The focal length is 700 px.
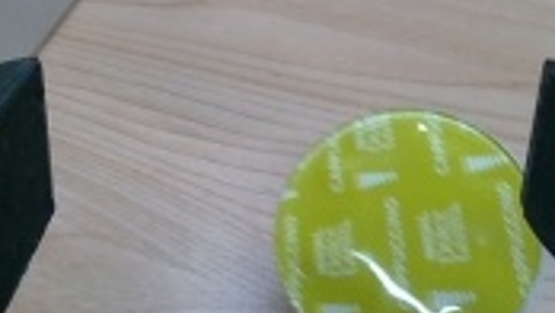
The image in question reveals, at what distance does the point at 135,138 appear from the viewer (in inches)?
7.81

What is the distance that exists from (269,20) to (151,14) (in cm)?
4.0

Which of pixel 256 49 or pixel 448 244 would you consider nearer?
pixel 448 244

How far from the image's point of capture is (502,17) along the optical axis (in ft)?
0.765

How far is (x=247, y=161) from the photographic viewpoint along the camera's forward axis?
19.5cm

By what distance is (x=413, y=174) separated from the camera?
14.3 cm

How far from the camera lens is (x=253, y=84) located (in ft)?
0.695

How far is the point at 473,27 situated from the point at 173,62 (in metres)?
0.099

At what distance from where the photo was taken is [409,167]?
0.144 meters

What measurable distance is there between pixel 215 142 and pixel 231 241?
0.032 metres

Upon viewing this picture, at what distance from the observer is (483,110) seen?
0.209 meters

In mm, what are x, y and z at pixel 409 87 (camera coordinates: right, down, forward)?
(40, -21, 213)

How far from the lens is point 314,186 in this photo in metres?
0.145

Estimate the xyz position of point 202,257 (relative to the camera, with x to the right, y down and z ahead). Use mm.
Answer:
(-19, 25, 177)

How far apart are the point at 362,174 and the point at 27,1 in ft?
0.398

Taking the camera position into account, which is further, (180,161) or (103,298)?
(180,161)

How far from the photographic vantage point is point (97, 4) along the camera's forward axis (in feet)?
0.762

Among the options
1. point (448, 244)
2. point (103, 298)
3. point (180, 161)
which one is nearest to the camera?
point (448, 244)

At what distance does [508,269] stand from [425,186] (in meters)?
0.021

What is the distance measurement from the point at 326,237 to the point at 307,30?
104mm

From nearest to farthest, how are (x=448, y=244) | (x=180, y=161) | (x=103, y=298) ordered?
(x=448, y=244) < (x=103, y=298) < (x=180, y=161)

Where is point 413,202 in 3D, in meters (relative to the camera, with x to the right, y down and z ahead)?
(0.027, 0.009, 0.141)

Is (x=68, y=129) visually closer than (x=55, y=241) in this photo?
No
